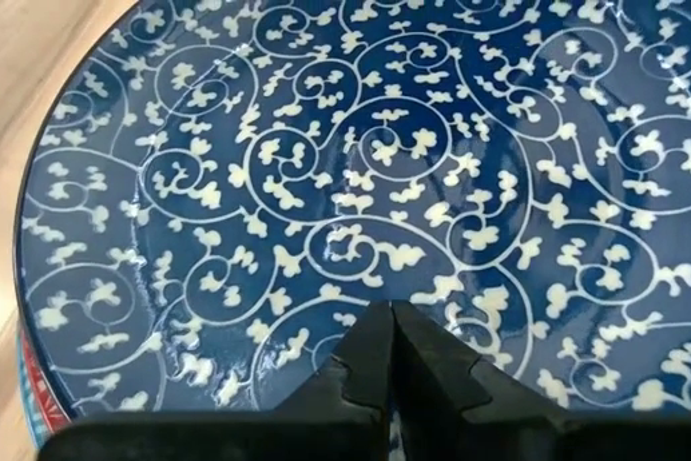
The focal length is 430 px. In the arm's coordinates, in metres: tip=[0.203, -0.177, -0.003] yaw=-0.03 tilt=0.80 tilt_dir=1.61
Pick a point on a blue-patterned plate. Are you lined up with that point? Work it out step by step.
Blue-patterned plate: pixel (489, 159)
Where the gripper would land, going straight down: (392, 320)
Offset right in the image ≈ 0.030 m
Offset up in the image ≈ 0.045 m
Image right, in the arm's axes = (cos(yaw), sin(yaw)) = (cos(-0.03), sin(-0.03)) = (1.000, -0.030)
Image up, in the arm's axes = (-sin(yaw), cos(yaw)) = (0.030, 1.000)
Move = offset right × image right + offset up × image up = 0.030 × (1.000, -0.030) + 0.045 × (0.030, 1.000) = (0.031, 0.044) m
Goal = tip + move = (0.203, -0.177) + (0.031, 0.044) = (0.234, -0.133) m
Distance to move = √(0.031² + 0.044²) = 0.054 m
Lined up (within 0.02 m)? 0.054 ≥ 0.02, so no
